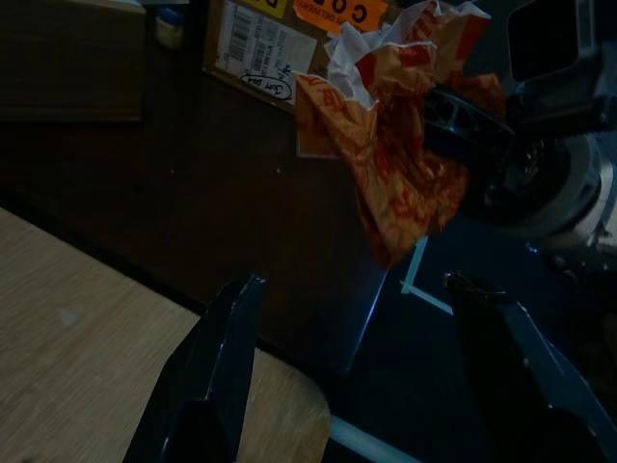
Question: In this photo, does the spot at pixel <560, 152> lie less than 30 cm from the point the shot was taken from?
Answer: yes

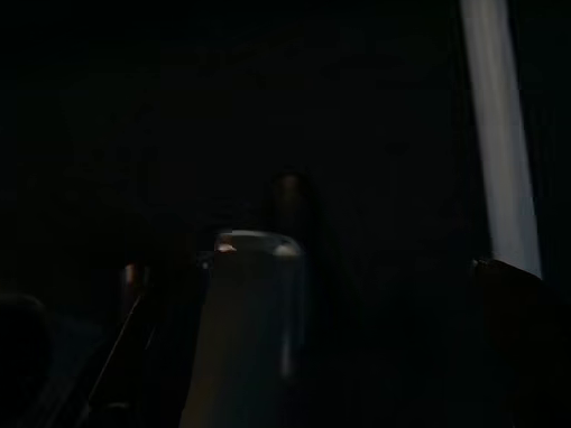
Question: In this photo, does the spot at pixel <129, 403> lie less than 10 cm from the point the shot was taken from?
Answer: yes

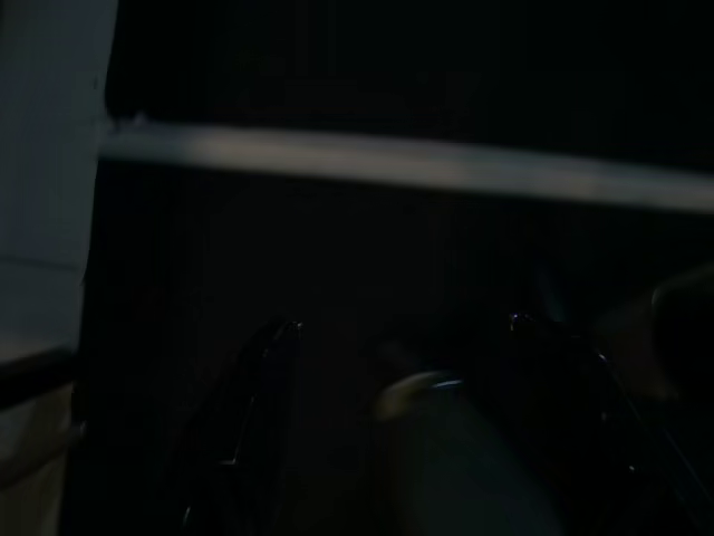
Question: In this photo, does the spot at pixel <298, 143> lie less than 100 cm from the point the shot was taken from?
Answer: yes

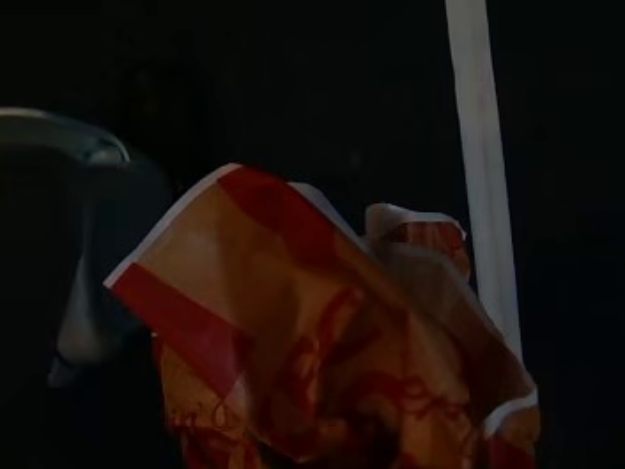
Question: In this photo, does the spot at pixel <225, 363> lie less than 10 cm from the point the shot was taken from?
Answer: yes

